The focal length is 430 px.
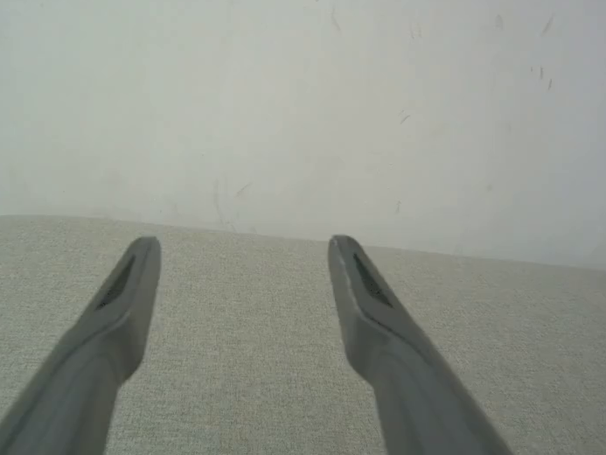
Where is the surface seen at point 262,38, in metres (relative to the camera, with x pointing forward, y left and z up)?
(0.492, 0.047, 0.225)

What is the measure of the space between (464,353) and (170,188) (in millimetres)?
413

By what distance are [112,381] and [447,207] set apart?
0.618 meters

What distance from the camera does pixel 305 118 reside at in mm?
548

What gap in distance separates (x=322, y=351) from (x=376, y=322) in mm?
247

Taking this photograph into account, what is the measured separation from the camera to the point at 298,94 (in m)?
0.531

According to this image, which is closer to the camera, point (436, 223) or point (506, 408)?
point (506, 408)

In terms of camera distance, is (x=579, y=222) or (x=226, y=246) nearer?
(x=226, y=246)

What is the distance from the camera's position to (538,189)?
0.642 meters

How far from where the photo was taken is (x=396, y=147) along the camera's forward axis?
58.3cm

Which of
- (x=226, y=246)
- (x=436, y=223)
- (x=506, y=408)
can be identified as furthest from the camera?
(x=436, y=223)

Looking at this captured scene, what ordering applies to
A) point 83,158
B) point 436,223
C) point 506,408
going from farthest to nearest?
point 436,223 > point 83,158 > point 506,408

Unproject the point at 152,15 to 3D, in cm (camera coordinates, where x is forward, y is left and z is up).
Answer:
(46.5, 17.4, 24.6)

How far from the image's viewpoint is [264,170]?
0.580 m

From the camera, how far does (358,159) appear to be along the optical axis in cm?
58.7

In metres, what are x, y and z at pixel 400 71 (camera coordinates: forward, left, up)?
(0.531, -0.120, 0.193)

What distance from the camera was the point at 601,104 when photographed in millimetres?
584

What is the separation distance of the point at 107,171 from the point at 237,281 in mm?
296

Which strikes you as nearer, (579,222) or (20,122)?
(20,122)

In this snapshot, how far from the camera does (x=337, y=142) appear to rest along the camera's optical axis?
0.570 m

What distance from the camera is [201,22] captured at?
18.72 inches

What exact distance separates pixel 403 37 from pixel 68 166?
0.462 metres

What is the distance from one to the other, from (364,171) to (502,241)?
25.1 centimetres
